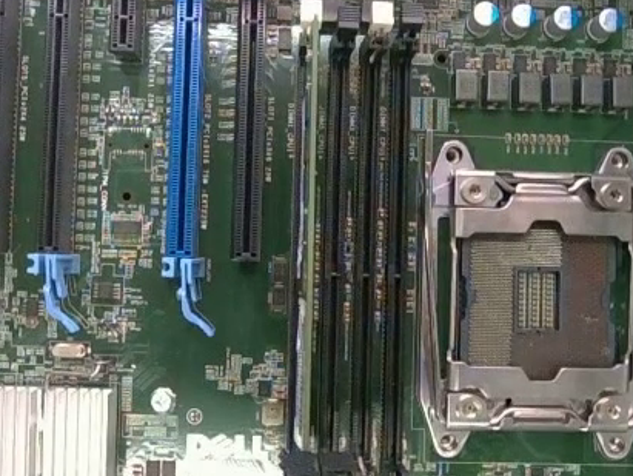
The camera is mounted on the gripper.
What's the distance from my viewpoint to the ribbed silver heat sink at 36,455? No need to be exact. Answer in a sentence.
The range from the camera to the ribbed silver heat sink at 36,455 is 18 cm.
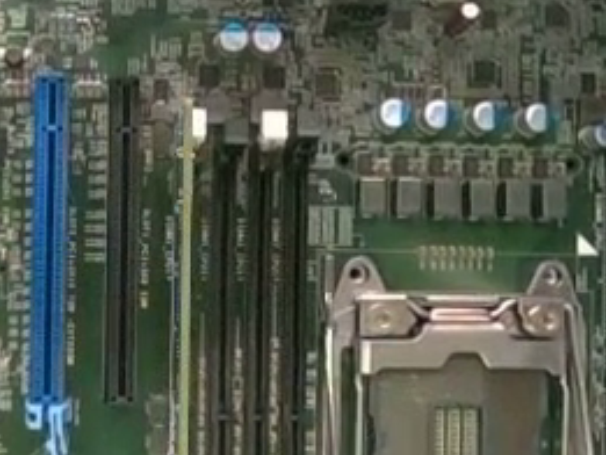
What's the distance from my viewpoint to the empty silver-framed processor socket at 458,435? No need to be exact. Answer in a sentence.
The range from the camera to the empty silver-framed processor socket at 458,435 is 27 cm.
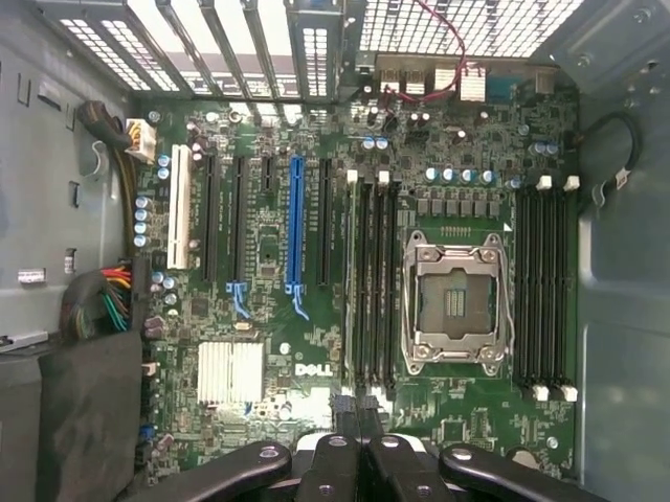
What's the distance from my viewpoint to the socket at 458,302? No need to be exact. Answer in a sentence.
The range from the camera to the socket at 458,302 is 30 cm.
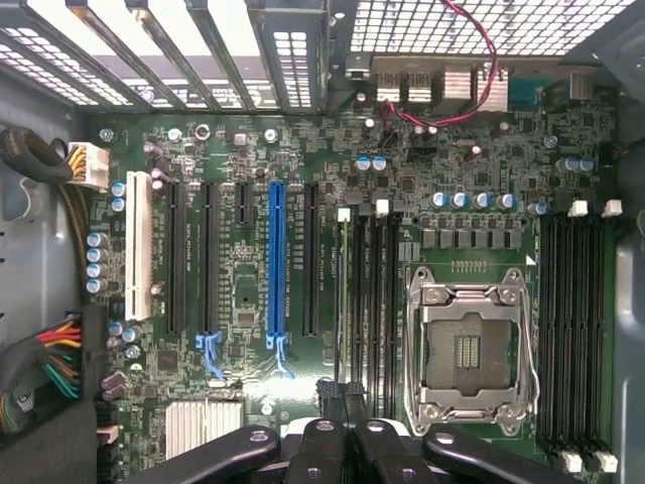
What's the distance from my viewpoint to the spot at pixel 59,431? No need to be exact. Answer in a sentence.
The range from the camera to the spot at pixel 59,431 is 19 cm.
